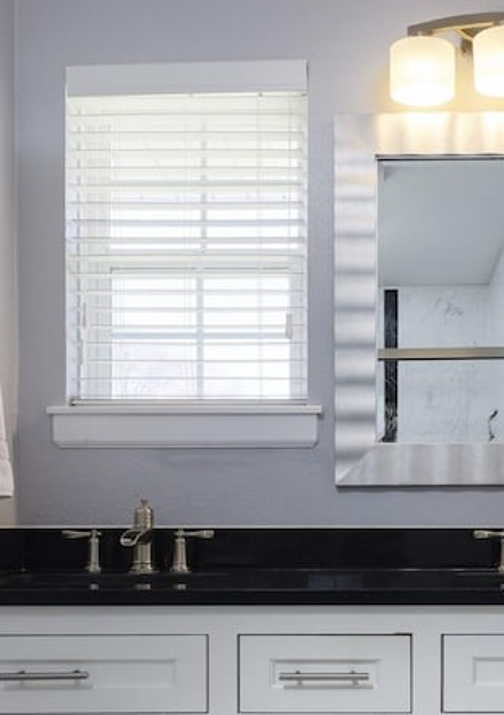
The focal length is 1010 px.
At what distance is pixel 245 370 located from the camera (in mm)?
2371

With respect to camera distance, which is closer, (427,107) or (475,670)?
(475,670)

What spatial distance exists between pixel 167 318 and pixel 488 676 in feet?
3.77

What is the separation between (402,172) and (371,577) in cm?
96

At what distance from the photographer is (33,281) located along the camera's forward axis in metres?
2.43

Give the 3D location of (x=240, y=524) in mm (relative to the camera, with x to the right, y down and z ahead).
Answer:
(-26, 383, 2300)

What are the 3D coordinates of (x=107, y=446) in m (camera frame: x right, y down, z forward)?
(-0.33, 0.21, 2.35)

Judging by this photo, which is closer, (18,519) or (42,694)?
(42,694)

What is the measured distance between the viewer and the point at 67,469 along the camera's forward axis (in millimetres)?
2356

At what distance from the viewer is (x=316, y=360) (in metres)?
2.34

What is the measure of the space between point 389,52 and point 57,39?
2.52ft

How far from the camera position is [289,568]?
88.0 inches

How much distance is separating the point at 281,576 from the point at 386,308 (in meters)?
0.68

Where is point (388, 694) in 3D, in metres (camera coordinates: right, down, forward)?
(0.23, 0.56, 1.63)

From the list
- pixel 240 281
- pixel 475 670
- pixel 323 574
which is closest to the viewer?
pixel 475 670

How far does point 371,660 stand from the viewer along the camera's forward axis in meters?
1.64

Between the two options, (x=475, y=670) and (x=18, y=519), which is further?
(x=18, y=519)

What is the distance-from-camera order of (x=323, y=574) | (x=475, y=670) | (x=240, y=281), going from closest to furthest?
1. (x=475, y=670)
2. (x=323, y=574)
3. (x=240, y=281)

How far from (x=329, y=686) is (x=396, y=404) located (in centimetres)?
81

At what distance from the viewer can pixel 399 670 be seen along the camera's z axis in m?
1.63

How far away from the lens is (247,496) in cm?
231

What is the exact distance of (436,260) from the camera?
2309 mm

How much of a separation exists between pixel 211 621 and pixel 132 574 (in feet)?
1.50
